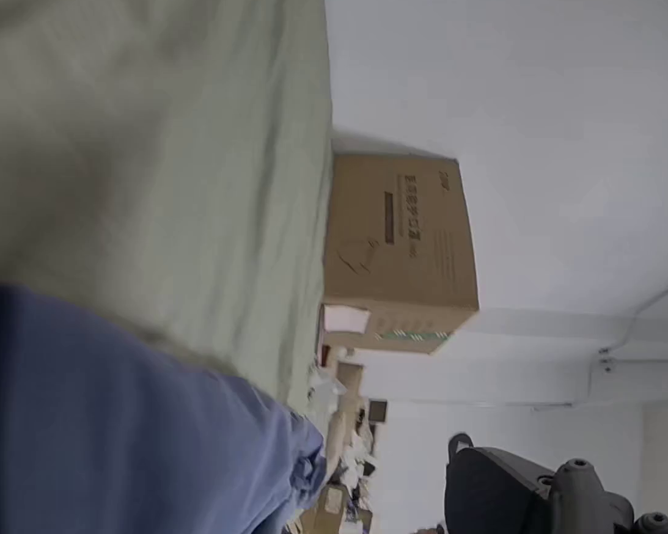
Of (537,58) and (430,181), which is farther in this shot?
(430,181)

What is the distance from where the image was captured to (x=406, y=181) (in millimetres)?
1235

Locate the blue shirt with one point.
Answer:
[139,472]

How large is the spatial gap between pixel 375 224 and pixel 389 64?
0.511 m

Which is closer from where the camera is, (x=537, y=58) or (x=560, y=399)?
(x=537, y=58)

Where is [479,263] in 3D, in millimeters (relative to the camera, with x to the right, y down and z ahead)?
(840, -30, 1915)

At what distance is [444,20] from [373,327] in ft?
3.215

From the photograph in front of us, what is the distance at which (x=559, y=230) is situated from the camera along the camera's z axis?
1.537m

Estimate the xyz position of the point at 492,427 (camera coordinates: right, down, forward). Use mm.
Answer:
(1744, 1626, 3215)

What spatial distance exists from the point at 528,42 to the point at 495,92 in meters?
0.214

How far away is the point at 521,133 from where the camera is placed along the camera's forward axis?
1.108 meters

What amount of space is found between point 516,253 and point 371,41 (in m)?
1.372

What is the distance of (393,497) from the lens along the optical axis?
110.57 inches

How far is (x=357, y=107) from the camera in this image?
110.8 cm

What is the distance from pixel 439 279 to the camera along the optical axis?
1052 mm

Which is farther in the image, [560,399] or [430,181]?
[560,399]

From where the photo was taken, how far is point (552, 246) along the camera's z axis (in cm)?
166.6

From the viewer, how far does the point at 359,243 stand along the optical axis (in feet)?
3.607
